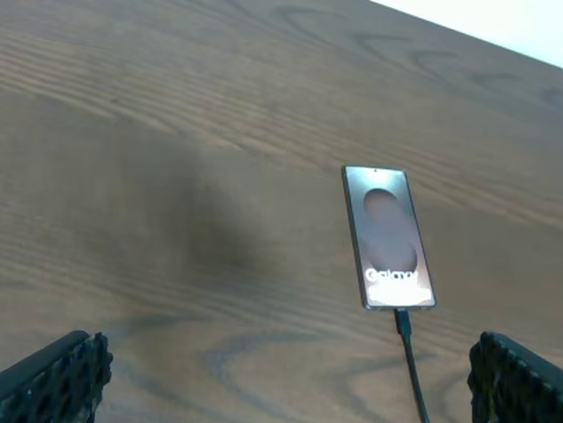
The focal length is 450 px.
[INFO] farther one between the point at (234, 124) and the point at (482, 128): The point at (482, 128)
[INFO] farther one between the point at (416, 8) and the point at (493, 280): The point at (416, 8)
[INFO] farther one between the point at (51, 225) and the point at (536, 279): The point at (536, 279)
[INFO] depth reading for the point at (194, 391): 35.3 centimeters
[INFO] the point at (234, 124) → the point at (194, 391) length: 27.3 centimeters
